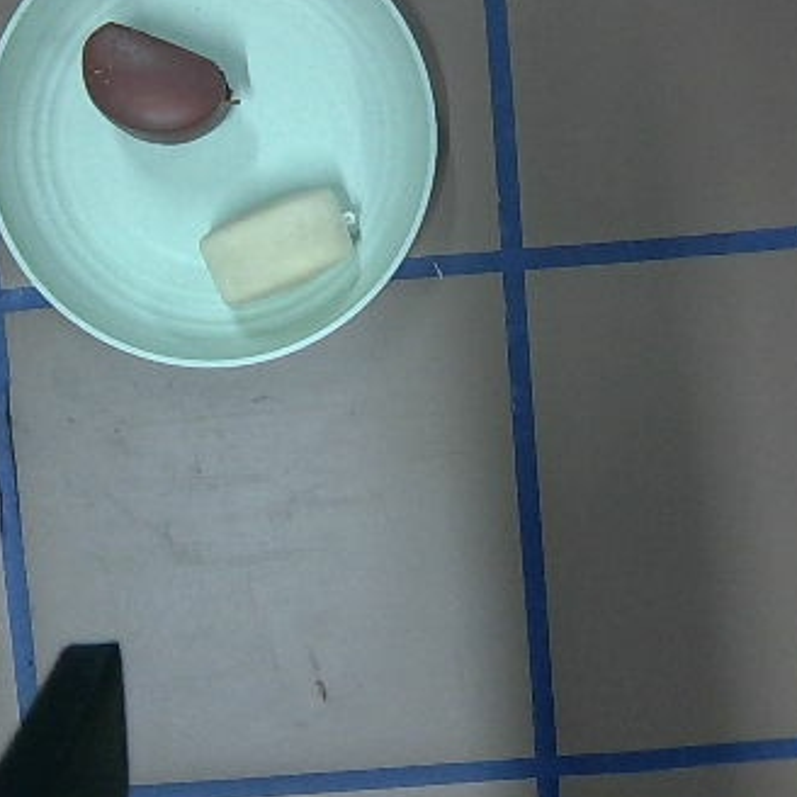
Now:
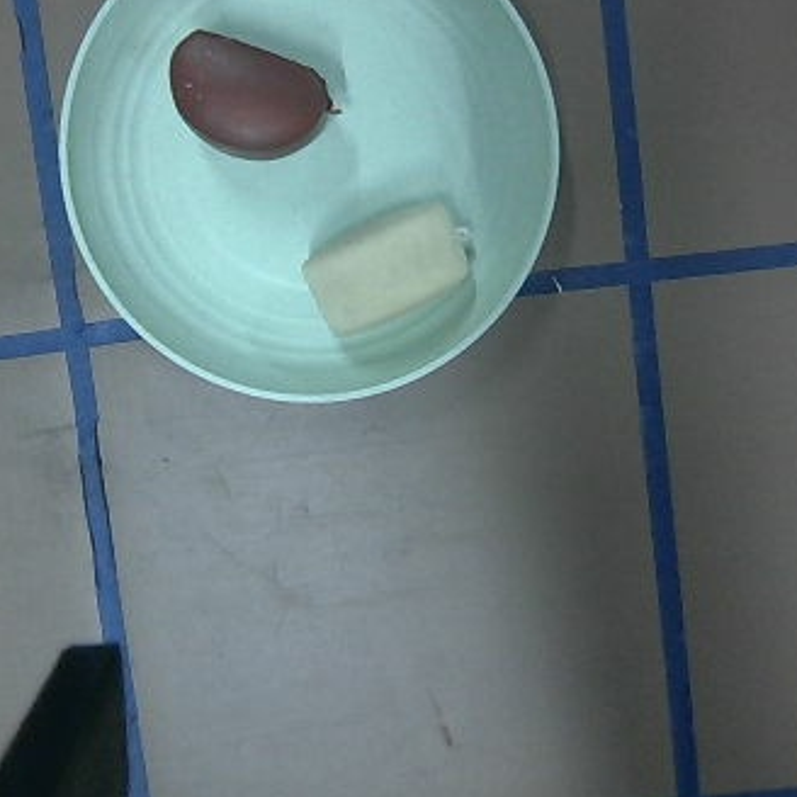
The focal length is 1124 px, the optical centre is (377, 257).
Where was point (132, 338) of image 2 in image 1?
[43, 305]
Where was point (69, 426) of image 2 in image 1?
out of view
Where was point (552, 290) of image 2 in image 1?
[433, 274]
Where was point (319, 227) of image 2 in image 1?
[219, 207]
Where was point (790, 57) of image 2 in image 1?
[656, 68]
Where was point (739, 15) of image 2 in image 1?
[610, 29]
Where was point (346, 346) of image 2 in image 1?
[239, 319]
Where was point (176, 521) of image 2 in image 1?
[78, 477]
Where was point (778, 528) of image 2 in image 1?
[636, 504]
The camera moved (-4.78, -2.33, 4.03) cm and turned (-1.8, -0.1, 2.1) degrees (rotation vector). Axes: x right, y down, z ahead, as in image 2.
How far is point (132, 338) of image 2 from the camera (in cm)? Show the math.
Match in image 1: (43, 305)
Lens distortion: small
With the camera's turn undone = (43, 305) rotated by (1.8, 0.1, -2.1) degrees = (47, 282)
Parallax in x = 47 − 132 = -85 px
Pixels from centre = 47 − 377 = -330 px
Depth = (focal length × move right − pixels from centre × move ahead) / parallax = (1124 × (-4.78) − (-330) × 4.03) / (-85) = (-5372.72 − (-1329.9)) / (-85) = -4042.82 / (-85) = 47.6 cm
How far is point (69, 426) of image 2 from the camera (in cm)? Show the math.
Match in image 1: out of view, so can't triangulate
Depth ≈ 48.5 cm
